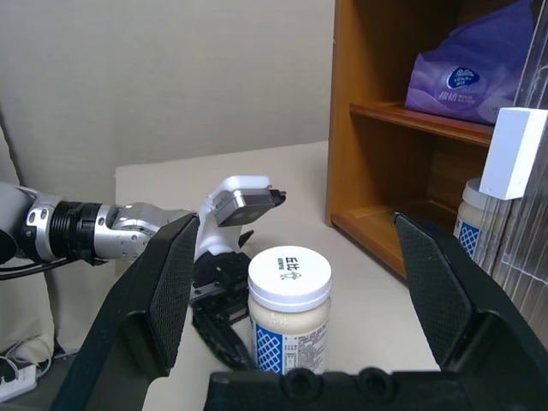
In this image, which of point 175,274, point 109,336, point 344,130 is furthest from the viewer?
point 344,130

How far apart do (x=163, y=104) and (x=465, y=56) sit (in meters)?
0.800

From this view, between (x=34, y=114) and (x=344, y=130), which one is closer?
(x=344, y=130)

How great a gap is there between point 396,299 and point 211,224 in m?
0.197

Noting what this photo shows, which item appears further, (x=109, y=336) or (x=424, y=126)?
(x=424, y=126)

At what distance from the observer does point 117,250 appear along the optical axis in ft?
1.023

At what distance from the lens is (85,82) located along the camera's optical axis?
858 mm

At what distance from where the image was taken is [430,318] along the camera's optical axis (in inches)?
3.30

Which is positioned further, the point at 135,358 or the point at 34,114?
the point at 34,114

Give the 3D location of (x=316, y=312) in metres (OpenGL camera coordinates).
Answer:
(0.030, -0.068, -0.213)

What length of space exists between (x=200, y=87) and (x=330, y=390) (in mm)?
977

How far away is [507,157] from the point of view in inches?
8.38

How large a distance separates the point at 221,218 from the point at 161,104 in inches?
29.93

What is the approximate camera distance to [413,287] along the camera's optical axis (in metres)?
0.095

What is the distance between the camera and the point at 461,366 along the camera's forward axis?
7.3 centimetres

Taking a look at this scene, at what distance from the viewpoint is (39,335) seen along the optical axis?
39.69 inches

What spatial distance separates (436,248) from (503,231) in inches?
8.15

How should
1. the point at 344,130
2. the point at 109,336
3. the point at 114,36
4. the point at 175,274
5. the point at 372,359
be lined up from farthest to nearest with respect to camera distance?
the point at 114,36 → the point at 344,130 → the point at 372,359 → the point at 175,274 → the point at 109,336

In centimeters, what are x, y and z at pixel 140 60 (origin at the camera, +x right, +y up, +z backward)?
(-33.7, 37.9, -87.5)

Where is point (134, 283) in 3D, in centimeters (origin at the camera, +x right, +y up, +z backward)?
(-2.9, -1.7, -7.3)

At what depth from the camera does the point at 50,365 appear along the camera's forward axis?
3.285 ft

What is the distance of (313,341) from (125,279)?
176mm

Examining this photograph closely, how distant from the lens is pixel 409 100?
13.72 inches
